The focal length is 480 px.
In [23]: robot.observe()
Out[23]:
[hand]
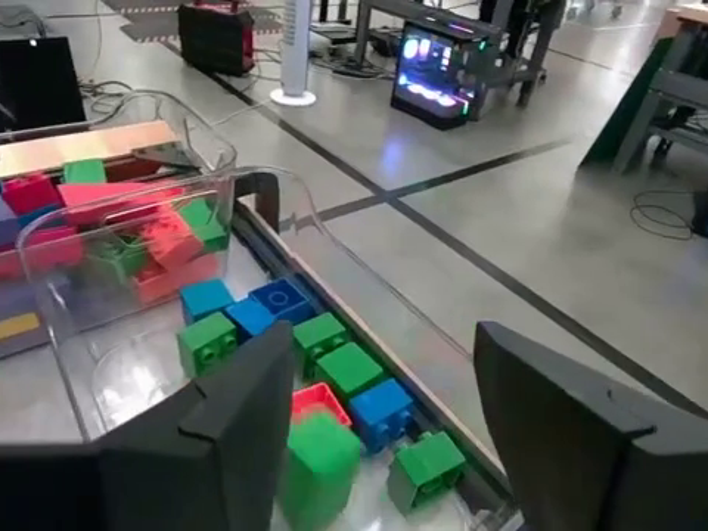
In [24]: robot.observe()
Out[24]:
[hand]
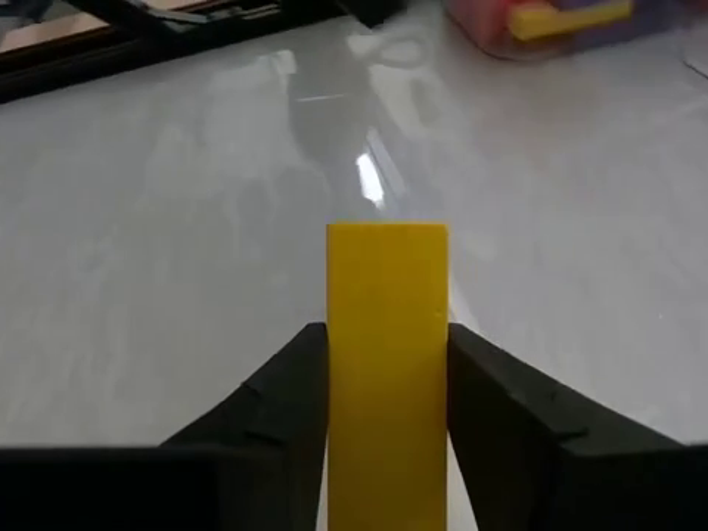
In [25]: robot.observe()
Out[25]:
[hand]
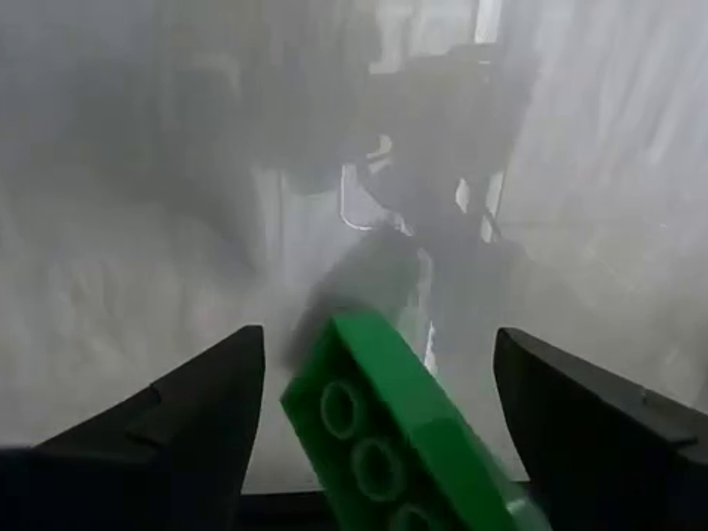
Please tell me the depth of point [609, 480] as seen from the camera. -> 0.07 m
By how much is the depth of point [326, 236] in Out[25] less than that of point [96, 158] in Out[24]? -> 0.23 m
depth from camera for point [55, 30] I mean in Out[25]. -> 0.09 m
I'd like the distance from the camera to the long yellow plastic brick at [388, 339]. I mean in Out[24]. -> 0.10 m
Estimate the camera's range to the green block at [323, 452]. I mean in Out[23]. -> 0.22 m
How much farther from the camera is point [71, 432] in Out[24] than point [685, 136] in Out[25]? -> 0.10 m
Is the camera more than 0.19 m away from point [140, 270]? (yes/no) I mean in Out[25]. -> No
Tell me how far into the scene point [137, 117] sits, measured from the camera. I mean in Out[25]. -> 0.10 m
